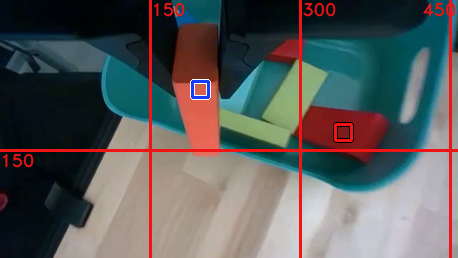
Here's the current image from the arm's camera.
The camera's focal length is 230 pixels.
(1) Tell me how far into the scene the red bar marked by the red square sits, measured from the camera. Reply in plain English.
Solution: In this image, the depth of the red bar marked by the red square is roughly 15.9 centimetres.
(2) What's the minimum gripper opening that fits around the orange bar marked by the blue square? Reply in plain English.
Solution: The real width of the orange bar marked by the blue square is roughly 1.5 centimetres.
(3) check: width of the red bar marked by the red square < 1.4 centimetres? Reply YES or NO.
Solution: NO
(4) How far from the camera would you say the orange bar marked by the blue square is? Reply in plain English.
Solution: Seen from the camera, the orange bar marked by the blue square lies at a depth of 7.6 centimetres.
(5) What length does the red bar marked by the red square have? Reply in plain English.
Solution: The true length of the red bar marked by the red square, not its pixel size, is 6.1 centimetres.
